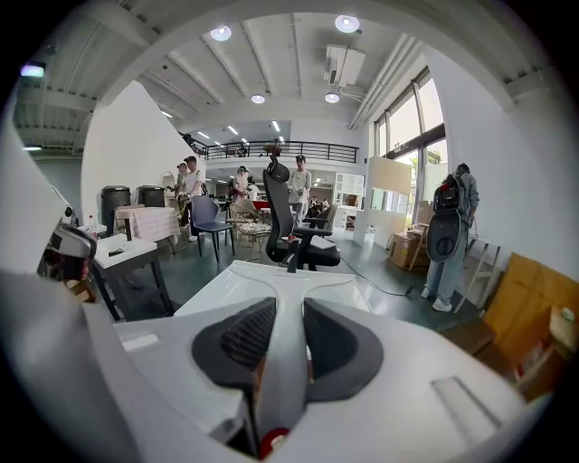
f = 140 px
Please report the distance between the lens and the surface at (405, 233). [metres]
I'd estimate 1.990m.
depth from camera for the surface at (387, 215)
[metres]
Depth: 2.590m.
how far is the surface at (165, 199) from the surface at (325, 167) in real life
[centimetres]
They're about 586.5cm apart.
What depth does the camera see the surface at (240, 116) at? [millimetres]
4939mm or so.
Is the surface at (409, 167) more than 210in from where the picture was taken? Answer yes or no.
No.
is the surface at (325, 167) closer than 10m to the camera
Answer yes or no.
Yes.
